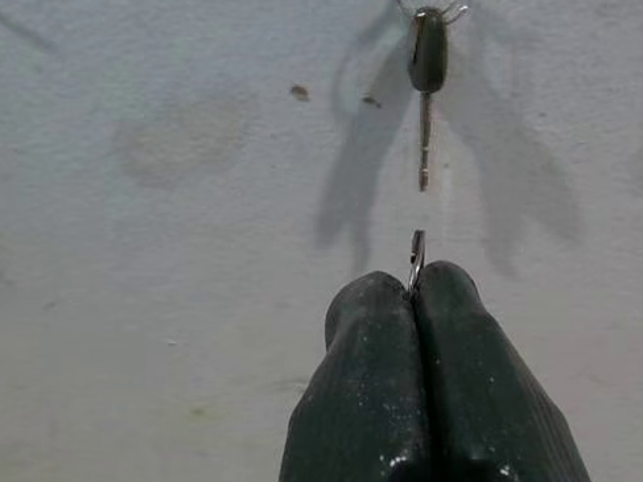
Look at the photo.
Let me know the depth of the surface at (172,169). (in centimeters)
Around 26.8 cm.

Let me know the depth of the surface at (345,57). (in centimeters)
Around 23.2 cm.

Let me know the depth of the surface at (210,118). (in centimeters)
Around 25.3 cm.

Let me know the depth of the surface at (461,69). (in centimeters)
Around 22.7 cm.

